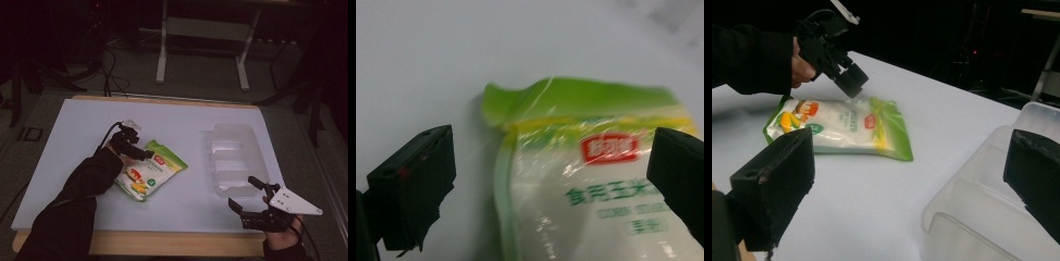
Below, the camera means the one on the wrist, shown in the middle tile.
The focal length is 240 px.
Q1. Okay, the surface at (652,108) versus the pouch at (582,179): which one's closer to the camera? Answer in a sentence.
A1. Between the pouch at (582,179) and the surface at (652,108), the nearer to the camera turns out to be the pouch at (582,179).

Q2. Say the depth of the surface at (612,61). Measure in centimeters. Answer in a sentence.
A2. From the lens, the surface at (612,61) is about 20.7 centimetres away.

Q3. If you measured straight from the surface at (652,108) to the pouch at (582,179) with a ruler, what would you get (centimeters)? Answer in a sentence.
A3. Between the surface at (652,108) and the pouch at (582,179), the distance is 8.1 centimetres.

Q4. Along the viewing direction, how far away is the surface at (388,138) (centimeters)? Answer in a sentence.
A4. The estimated depth of the surface at (388,138) from the camera is 14.3 centimetres.

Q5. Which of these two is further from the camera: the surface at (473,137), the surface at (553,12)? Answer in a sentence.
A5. In this photo, of the surface at (473,137) and the surface at (553,12), the more distant one is the surface at (553,12).

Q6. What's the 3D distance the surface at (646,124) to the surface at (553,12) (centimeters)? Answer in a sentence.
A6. In the real scene, the surface at (646,124) and the surface at (553,12) are separated by 13.8 centimetres, point to point.

